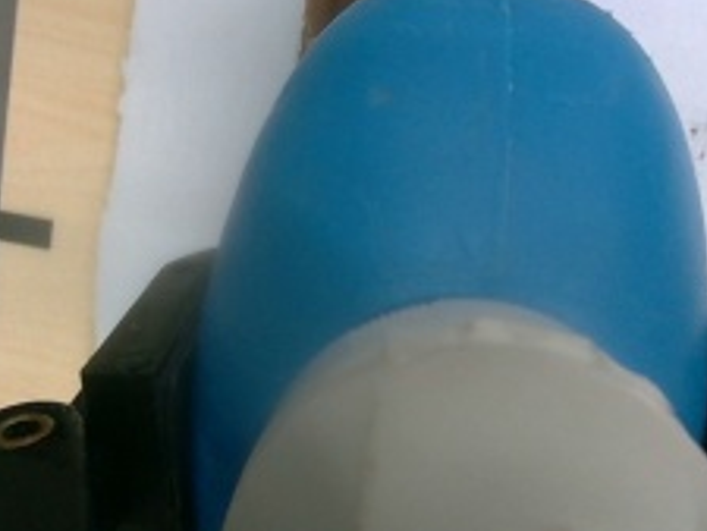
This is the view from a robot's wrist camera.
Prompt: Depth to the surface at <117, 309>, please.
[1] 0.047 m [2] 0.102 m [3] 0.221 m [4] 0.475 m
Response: 4

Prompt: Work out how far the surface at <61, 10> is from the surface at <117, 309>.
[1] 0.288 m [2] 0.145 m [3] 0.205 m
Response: 3

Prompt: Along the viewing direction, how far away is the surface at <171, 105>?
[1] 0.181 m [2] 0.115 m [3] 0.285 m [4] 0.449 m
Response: 4

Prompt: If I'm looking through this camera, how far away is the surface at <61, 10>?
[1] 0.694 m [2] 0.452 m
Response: 2

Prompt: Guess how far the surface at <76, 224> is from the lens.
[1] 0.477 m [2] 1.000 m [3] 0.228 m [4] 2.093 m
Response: 1

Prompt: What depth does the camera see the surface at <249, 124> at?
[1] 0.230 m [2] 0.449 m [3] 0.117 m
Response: 2

